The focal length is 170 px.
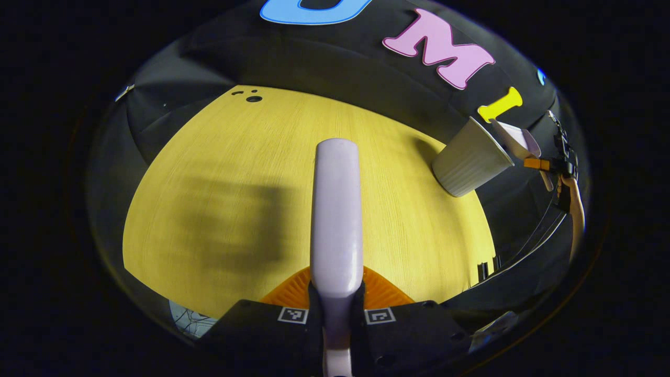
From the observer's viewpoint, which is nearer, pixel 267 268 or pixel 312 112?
pixel 267 268

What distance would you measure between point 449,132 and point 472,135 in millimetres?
290

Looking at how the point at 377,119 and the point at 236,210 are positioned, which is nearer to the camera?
the point at 236,210

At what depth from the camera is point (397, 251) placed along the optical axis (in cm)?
26.5

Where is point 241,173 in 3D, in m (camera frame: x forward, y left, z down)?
(0.258, 0.163, -0.036)

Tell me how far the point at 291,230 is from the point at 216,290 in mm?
157

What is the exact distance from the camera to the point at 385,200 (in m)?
0.321

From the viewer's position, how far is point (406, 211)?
1.060 feet

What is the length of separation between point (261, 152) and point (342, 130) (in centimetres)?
21.5

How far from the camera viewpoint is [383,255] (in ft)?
0.833

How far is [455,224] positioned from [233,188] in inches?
19.99

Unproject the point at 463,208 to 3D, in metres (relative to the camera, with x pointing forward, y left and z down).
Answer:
(0.402, -0.395, 0.060)

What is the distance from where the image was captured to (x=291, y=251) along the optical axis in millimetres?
215

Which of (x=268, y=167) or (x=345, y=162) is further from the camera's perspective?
(x=268, y=167)

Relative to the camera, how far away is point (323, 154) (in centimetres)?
13.3

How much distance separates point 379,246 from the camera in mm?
262

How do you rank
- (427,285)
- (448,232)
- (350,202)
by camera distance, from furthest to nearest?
(448,232), (427,285), (350,202)

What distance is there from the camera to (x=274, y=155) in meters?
0.296

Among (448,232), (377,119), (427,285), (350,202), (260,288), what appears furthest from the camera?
(377,119)

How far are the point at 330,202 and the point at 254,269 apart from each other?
165mm

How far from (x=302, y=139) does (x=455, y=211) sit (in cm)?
45.4

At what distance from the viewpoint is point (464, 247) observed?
12.55 inches

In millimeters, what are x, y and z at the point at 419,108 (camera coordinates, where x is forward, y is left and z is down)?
(454, -290, -321)
